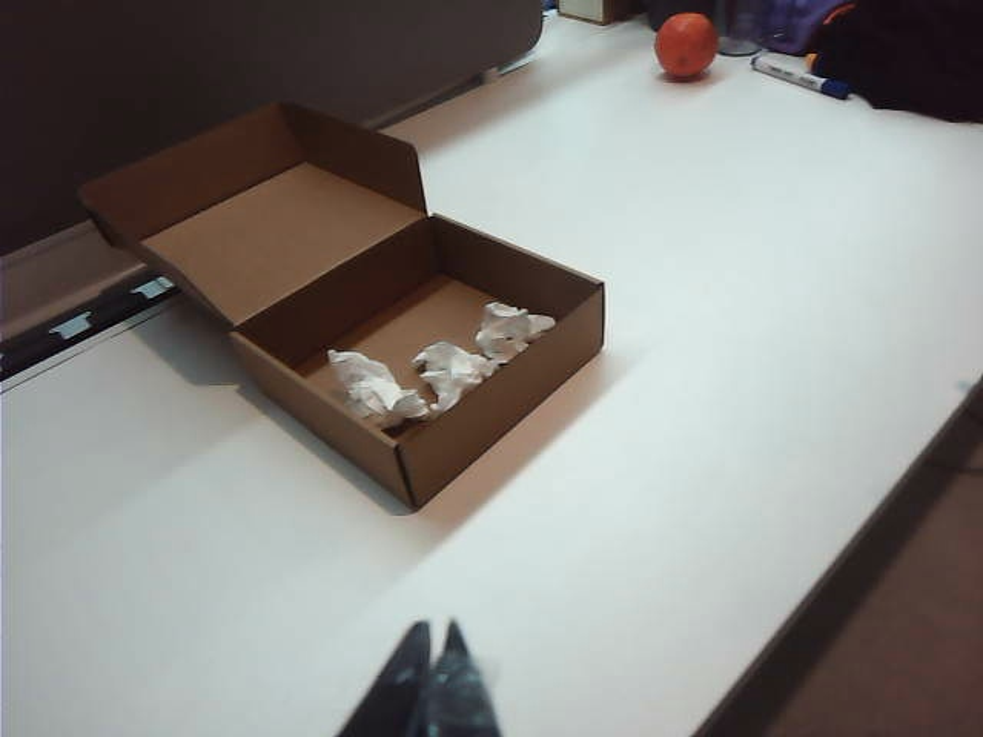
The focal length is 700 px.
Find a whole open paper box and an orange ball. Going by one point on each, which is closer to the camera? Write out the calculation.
Whole open paper box: at (507, 386), depth ~ 46.4 cm
Orange ball: at (688, 42), depth ~ 86.7 cm
Depths: 46.4 < 86.7
Closer: whole open paper box
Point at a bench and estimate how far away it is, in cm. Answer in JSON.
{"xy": [736, 353], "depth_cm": 52.8}
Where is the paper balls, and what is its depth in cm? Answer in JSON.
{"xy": [436, 373], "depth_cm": 51.2}
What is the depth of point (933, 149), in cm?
72.3
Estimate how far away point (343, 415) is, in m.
0.433
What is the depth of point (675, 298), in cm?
58.4
